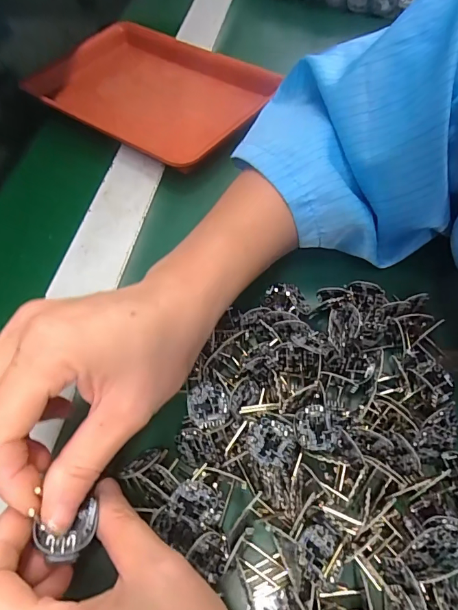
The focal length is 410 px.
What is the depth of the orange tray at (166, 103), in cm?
40.5
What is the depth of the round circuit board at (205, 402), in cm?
22.0
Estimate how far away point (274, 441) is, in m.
0.203
